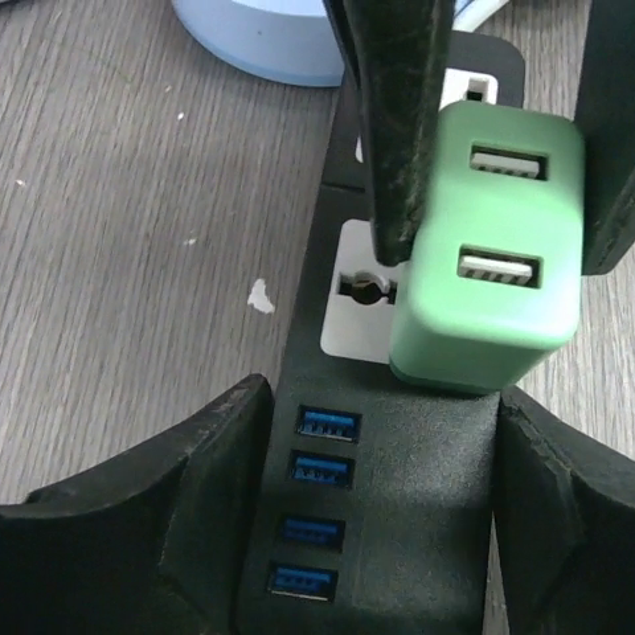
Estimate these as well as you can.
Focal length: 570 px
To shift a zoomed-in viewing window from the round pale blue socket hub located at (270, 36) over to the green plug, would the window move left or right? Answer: right
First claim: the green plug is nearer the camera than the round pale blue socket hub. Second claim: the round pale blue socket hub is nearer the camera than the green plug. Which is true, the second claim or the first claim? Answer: the first claim
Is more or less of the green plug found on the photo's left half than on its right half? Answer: less
